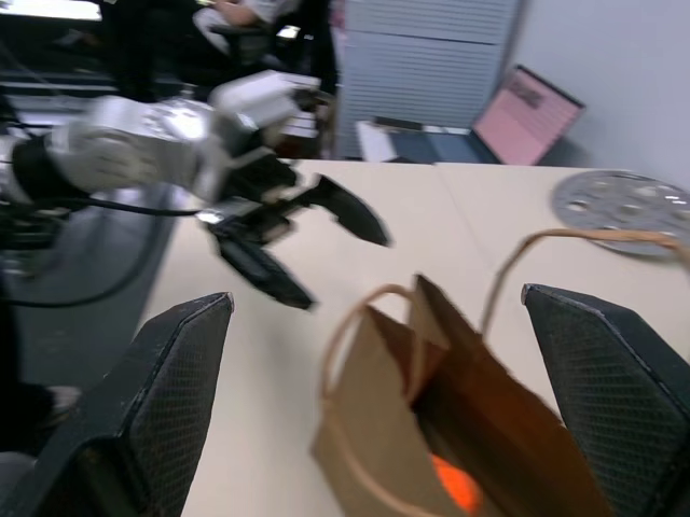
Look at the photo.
Comparing the point at 201,433 with the point at 337,197, the object at greater depth is the point at 337,197.
The point at 626,411 has a depth from the camera of 6.7 centimetres.
The point at 588,339 is at a depth of 7.8 centimetres.
